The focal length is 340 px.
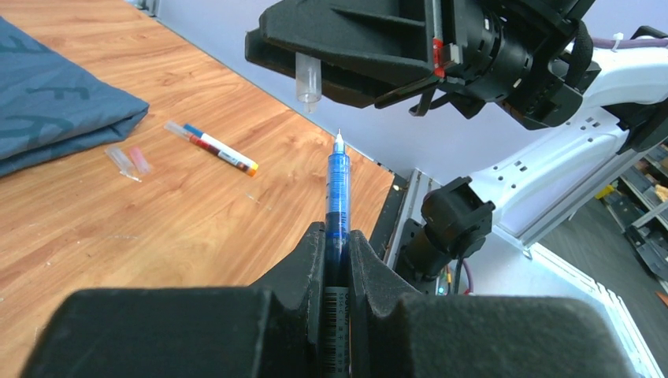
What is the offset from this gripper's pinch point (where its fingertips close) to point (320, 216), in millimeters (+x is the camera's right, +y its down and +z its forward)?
(-29, 18, 357)

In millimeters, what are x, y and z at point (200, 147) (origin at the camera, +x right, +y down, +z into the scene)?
(-202, -65, 490)

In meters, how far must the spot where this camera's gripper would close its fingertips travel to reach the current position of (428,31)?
0.11

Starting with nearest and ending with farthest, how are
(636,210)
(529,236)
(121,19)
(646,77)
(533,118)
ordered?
(533,118)
(646,77)
(121,19)
(529,236)
(636,210)

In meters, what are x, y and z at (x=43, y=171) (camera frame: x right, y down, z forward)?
(-0.308, -0.022, 0.350)

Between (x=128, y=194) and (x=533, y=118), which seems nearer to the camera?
(x=533, y=118)

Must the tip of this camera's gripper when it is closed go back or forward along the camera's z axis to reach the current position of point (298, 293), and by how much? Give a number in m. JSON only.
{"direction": "back", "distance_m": 0.074}

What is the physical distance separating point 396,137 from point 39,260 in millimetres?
644

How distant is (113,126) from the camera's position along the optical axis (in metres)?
0.42

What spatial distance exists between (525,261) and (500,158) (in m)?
0.23

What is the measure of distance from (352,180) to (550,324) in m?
0.59

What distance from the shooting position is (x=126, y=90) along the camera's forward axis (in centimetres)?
50.6

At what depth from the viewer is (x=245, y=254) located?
395mm

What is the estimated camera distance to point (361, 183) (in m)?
0.63

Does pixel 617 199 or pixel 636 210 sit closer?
pixel 636 210

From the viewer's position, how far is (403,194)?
0.70 meters

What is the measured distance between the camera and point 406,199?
66.5 cm

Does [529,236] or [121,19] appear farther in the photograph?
[529,236]

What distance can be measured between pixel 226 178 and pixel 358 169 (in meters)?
0.28

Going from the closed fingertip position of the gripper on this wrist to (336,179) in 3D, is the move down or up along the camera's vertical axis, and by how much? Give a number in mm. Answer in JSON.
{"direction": "up", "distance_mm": 23}

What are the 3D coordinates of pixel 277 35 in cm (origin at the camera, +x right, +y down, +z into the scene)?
(-2.4, -6.1, 13.2)

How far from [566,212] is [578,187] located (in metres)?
0.06

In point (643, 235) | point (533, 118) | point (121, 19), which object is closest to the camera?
point (533, 118)

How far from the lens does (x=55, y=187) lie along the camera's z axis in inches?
13.49

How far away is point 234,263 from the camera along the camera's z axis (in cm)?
38.0

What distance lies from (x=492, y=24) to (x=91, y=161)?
1.393 feet

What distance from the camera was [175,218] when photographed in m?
0.39
